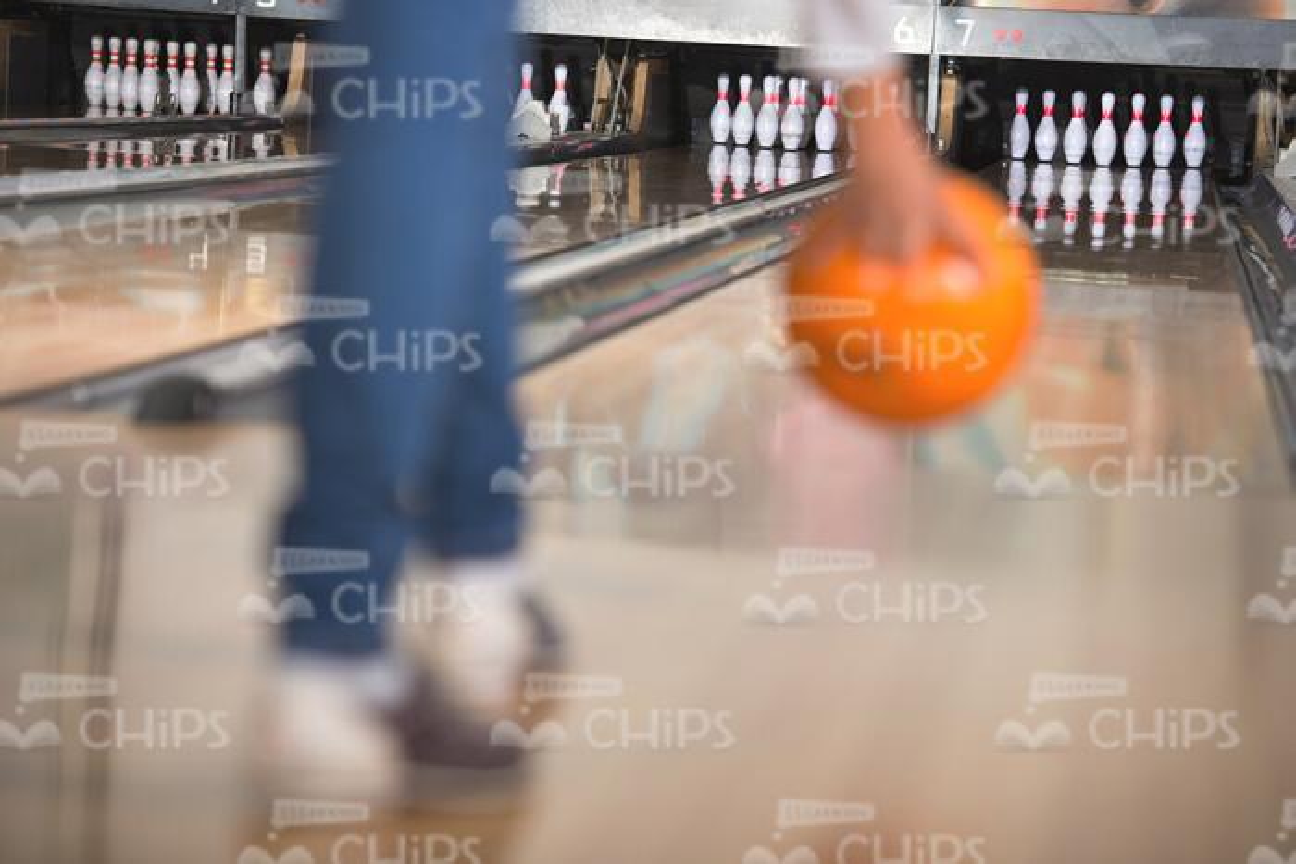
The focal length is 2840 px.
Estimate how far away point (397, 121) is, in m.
2.320
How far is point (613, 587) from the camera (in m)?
2.447
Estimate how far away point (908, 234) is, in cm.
235.6
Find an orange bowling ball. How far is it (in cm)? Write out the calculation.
Position in the image: (917, 317)
Edges: (795, 341), (1039, 283)
Apparent span = √((1039 − 795)² + (341 − 283)²) = 251 px
True span ≈ 21.6 cm
Distance = focal length × true span ÷ apparent span = 2840 × 21.6 ÷ 251 = 244.4 cm
